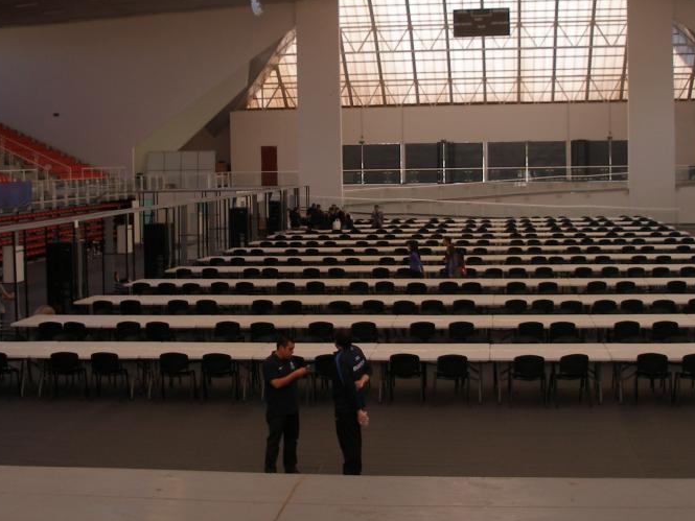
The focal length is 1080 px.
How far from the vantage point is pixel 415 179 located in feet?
177

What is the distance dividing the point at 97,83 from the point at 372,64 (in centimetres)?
1695

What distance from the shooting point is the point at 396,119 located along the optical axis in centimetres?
5423

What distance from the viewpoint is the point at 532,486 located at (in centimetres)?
671

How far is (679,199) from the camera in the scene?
4429 cm

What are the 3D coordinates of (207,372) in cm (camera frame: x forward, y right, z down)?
(1295, -169, 135)

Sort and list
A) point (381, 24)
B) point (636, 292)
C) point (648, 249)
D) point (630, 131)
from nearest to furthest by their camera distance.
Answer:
point (636, 292), point (648, 249), point (630, 131), point (381, 24)

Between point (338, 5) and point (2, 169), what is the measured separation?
45.5 ft

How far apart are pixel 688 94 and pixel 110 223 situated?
38.7m

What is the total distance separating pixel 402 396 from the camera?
1335cm

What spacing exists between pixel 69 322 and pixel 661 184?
31.7m

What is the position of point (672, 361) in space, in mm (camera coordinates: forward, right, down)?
(12679, 3693, 1147)

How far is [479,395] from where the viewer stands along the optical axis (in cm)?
1315

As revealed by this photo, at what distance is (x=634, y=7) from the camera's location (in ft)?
135

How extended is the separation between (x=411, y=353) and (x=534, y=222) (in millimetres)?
24392

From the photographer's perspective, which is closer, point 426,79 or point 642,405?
point 642,405

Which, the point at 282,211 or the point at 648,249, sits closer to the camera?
the point at 648,249

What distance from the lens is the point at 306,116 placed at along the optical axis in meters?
40.4

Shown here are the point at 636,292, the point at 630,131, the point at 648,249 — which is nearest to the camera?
the point at 636,292

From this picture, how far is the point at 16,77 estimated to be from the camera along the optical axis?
41.8 m

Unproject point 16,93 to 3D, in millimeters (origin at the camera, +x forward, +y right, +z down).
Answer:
(41822, -13202, -6658)

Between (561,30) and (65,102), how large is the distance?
959 inches

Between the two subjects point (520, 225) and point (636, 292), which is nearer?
point (636, 292)
